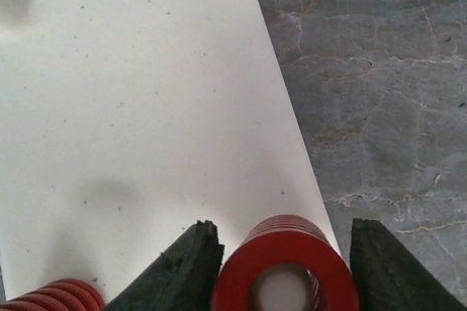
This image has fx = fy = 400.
Q1. Are my finger tips less than 40 millimeters off from the red spring at (286, 243)? Return a boolean.
A1. true

